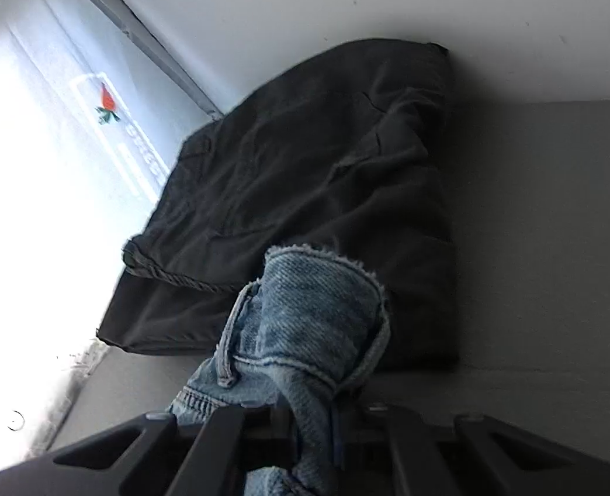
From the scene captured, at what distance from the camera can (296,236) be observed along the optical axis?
25.9 centimetres

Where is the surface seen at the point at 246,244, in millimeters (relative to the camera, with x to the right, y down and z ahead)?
(-39, -3, 291)

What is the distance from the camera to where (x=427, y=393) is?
0.720ft

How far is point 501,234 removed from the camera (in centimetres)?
25.6

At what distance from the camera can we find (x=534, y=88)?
0.305 meters

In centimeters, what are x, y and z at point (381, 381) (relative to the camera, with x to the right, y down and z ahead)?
(4.5, 7.8, 24.3)

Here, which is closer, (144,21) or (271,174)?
(271,174)

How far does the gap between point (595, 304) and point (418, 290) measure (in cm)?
9.6

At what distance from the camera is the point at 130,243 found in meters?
0.390

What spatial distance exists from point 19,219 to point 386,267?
448 mm

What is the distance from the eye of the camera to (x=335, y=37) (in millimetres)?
384

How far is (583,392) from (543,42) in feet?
0.825

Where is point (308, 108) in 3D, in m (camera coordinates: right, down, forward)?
(0.002, -0.109, 0.329)

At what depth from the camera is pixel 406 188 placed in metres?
0.230

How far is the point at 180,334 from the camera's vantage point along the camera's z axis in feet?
1.027

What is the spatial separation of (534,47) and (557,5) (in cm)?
4.4

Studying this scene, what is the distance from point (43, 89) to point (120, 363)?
1.127 ft

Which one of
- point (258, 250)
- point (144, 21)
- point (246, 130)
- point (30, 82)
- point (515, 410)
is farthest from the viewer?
point (144, 21)

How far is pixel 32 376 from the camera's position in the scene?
18.47 inches

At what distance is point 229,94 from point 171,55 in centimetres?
10.0

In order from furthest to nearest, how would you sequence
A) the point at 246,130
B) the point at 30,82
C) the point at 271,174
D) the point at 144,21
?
the point at 144,21 → the point at 30,82 → the point at 246,130 → the point at 271,174

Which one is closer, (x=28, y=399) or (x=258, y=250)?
(x=258, y=250)
